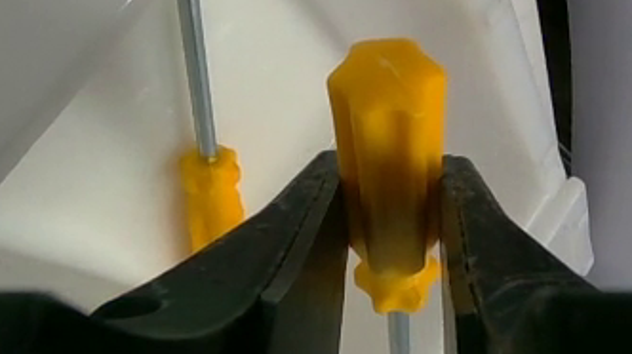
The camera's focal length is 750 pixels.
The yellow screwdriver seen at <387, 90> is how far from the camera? Around 0.108 metres.
